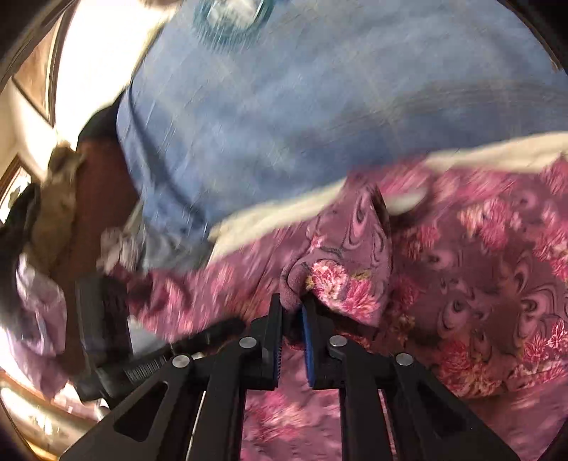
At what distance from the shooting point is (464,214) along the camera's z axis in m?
0.140

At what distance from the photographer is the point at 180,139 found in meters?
0.346

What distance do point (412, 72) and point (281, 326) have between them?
0.268m

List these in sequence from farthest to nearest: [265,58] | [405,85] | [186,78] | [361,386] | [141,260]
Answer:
1. [141,260]
2. [186,78]
3. [265,58]
4. [405,85]
5. [361,386]

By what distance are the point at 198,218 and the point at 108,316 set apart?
1.169 ft

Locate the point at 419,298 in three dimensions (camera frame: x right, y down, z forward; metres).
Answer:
(0.097, 0.043, 0.134)

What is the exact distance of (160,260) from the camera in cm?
43.9

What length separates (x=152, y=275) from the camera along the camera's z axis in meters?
0.405

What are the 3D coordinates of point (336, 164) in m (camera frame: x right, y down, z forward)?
(0.065, -0.100, 0.271)

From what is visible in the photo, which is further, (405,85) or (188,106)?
(188,106)

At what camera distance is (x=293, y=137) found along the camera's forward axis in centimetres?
26.8

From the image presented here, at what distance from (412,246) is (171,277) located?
43.4cm

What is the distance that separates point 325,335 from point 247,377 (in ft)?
0.115

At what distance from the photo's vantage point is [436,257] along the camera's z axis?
0.142 meters

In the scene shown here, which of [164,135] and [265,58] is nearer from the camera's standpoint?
[265,58]

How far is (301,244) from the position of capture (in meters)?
0.250

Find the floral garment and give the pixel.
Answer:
(479, 266)

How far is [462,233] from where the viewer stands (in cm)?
13.4
